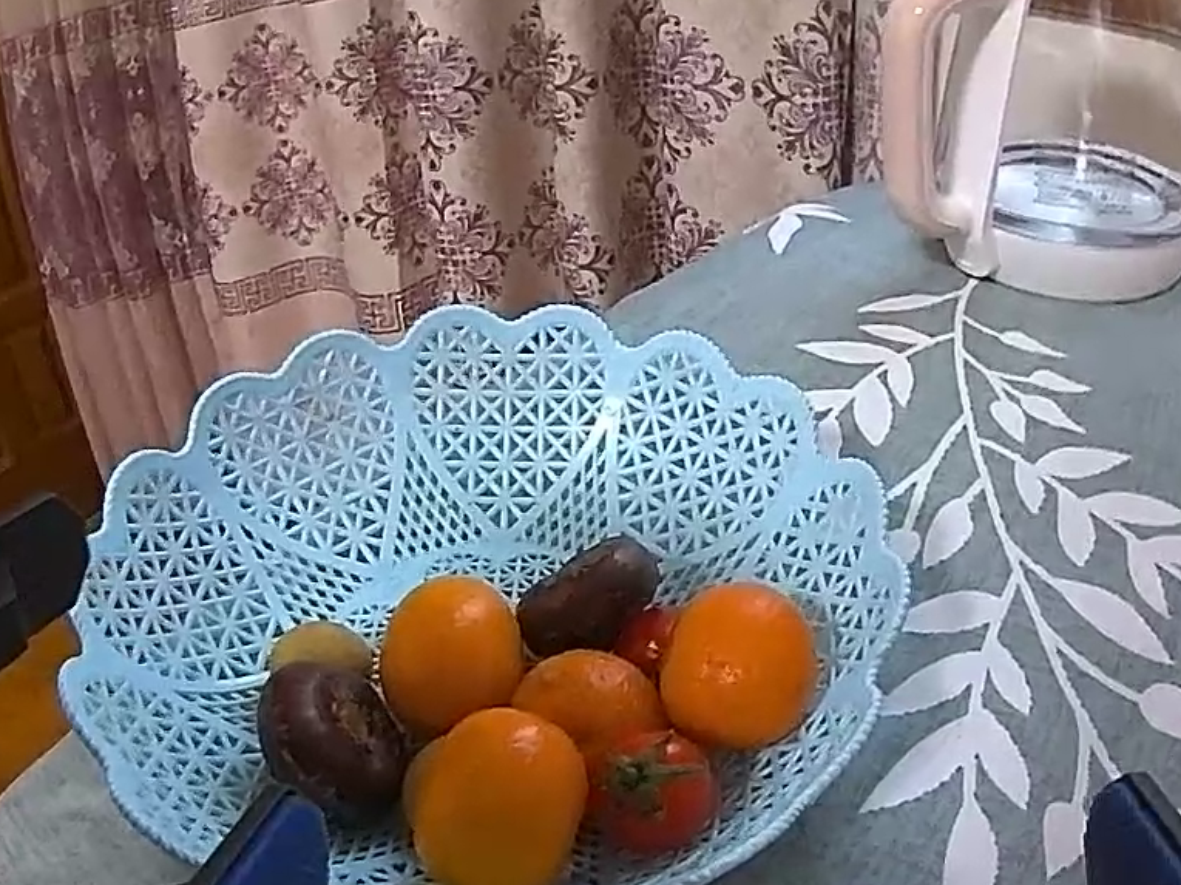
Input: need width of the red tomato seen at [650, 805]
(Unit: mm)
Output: 26
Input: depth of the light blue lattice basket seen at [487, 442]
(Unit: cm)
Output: 31.2
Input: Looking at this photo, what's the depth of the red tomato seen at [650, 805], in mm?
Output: 190
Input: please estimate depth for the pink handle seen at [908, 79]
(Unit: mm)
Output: 382
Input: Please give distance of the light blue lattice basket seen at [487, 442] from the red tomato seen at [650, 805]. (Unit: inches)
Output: 6.3
